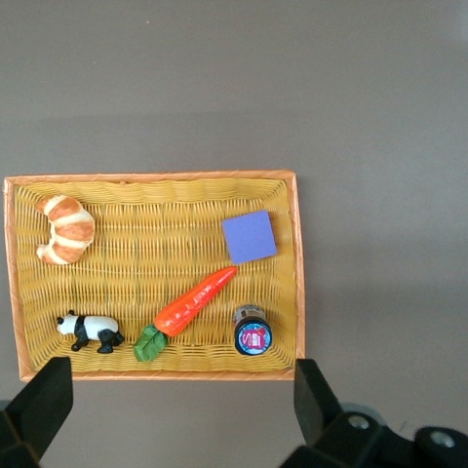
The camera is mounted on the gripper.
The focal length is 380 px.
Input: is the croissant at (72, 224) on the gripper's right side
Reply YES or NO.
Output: NO
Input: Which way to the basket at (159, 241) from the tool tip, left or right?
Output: left
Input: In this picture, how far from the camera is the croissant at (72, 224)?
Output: 20.4 in
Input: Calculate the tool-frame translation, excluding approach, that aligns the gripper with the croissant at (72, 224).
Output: left by 6.9 in; up by 1.9 in
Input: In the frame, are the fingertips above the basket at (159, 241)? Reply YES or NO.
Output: NO
